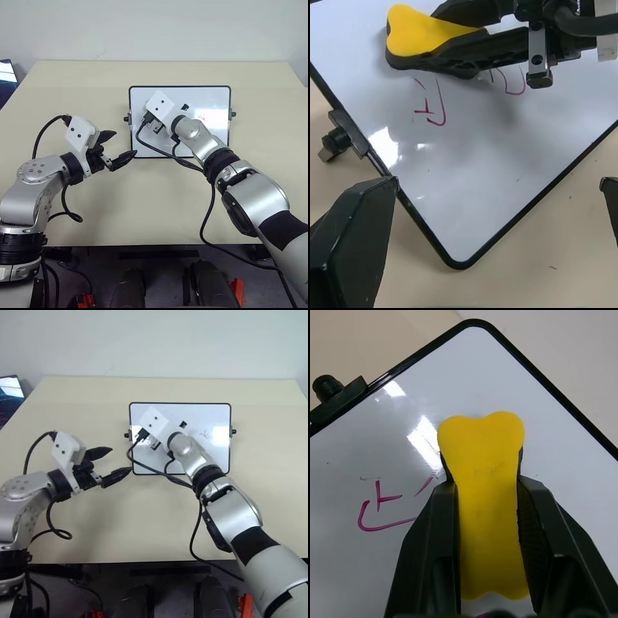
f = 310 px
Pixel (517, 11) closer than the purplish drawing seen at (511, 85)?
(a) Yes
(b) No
a
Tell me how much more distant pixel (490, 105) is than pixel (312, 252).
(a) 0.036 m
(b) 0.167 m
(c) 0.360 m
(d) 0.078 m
b
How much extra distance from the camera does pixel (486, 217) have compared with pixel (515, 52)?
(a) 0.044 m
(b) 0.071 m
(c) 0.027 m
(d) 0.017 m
c
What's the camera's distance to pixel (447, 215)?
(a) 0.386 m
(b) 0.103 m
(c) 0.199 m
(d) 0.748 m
c
